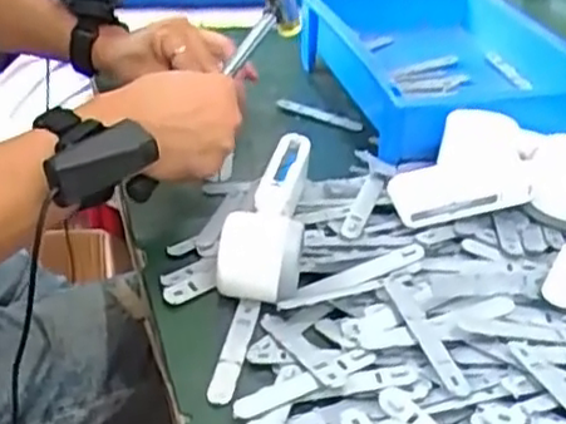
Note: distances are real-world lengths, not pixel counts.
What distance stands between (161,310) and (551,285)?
0.866ft

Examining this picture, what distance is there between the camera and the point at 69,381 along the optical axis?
64.1 centimetres

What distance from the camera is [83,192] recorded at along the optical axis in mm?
508

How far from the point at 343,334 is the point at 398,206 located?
13.8cm

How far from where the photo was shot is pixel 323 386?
0.47 meters

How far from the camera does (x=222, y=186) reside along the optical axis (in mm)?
697

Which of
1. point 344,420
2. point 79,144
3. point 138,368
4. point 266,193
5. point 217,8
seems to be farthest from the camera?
point 217,8

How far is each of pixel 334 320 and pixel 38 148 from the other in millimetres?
226

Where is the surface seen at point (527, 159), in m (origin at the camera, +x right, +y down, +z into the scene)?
(0.195, -0.042, 0.648)

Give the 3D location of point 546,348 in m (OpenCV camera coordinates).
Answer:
(0.161, 0.083, 0.496)

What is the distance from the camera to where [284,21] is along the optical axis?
2.429 ft

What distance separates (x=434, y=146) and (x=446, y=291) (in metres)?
0.20

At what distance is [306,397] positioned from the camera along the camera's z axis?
0.47 m

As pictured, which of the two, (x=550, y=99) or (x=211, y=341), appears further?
(x=550, y=99)

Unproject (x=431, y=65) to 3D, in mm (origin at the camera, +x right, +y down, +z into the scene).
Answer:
(162, -160, 882)

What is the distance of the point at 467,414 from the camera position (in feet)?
1.50

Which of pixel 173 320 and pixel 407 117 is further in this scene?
pixel 407 117

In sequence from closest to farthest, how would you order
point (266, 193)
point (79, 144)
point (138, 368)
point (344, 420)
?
point (344, 420) → point (79, 144) → point (266, 193) → point (138, 368)

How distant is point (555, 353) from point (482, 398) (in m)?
0.06

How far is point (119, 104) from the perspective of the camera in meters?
0.56

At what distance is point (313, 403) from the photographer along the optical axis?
18.45 inches

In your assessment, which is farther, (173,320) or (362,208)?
(362,208)

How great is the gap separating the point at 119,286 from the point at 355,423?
339mm
